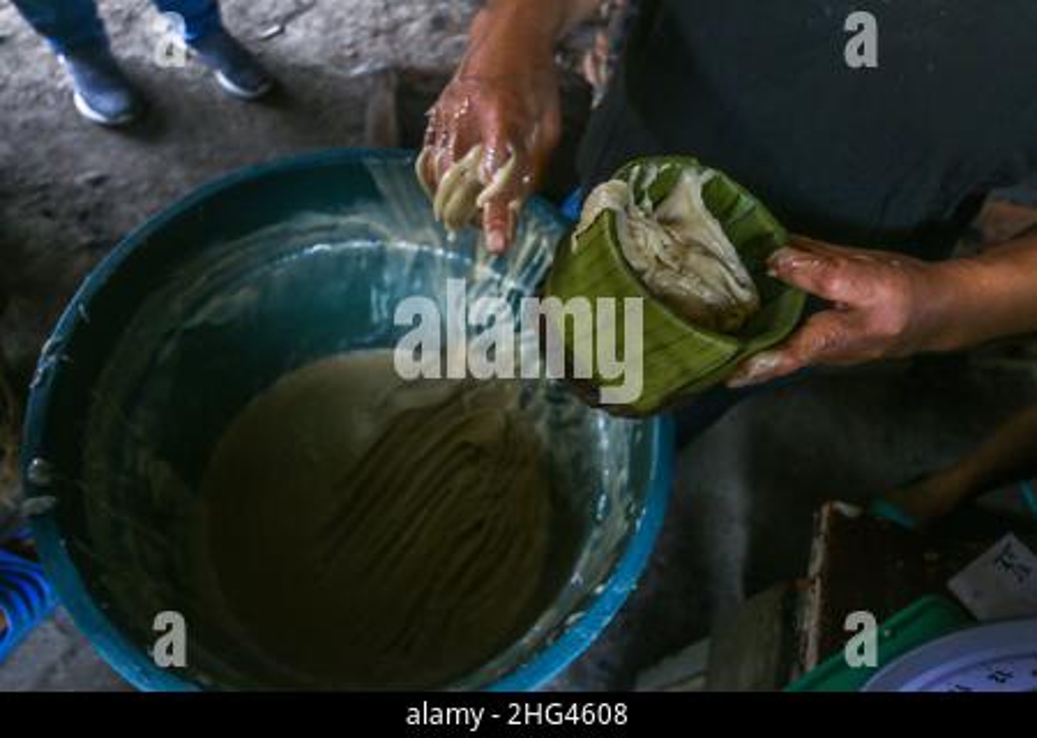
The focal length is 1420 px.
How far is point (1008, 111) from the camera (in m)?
0.88
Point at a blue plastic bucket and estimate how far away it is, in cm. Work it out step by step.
Pixel: (240, 340)
Endpoints: (33, 395), (669, 423)
Span in pixels = sqrt((669 - 33)^2 + (423 - 395)^2) = 637 px
True span ≈ 49.0 cm
Distance from the camera = focal length * true span / span in pixels = 1420 * 49.0 / 637 = 109.2 cm
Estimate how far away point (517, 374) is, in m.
1.19
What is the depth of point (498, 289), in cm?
117.7
